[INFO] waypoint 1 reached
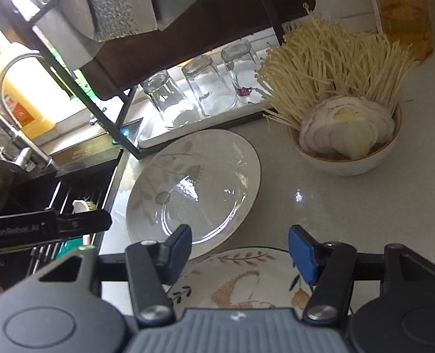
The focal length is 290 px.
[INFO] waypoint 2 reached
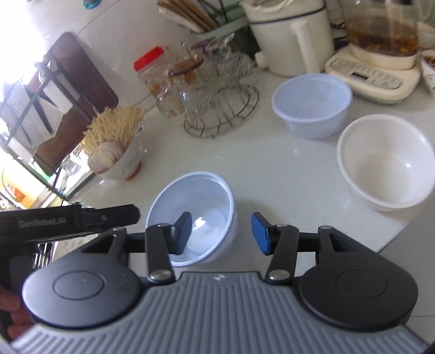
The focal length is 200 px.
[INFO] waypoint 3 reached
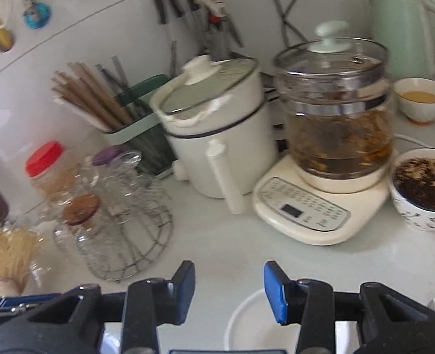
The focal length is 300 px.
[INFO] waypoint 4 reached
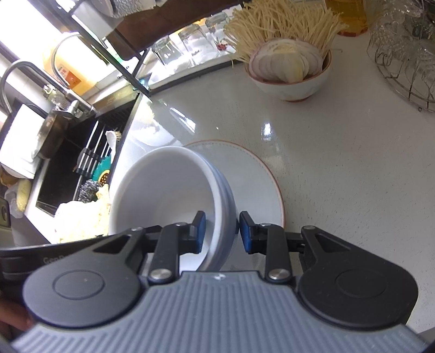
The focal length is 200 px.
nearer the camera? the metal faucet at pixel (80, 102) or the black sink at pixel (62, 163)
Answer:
the metal faucet
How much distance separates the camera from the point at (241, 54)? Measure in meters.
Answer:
about 0.24 meters
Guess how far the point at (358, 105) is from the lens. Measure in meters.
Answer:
about 0.22 meters
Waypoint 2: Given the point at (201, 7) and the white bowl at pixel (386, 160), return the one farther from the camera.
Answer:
the point at (201, 7)
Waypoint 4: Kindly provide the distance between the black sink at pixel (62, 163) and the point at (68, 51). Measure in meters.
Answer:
about 0.54 meters
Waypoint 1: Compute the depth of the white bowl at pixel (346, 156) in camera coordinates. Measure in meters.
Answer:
about 0.23 meters
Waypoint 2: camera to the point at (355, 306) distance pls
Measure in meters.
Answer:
about 0.04 meters
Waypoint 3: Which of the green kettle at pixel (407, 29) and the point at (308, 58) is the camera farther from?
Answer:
the green kettle at pixel (407, 29)
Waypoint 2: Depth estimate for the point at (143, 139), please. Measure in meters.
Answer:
about 0.48 meters
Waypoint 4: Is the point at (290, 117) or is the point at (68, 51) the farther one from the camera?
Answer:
the point at (68, 51)
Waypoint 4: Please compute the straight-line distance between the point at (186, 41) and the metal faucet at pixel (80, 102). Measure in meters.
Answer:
about 0.48 meters
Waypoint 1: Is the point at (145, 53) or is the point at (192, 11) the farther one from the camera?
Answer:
the point at (145, 53)
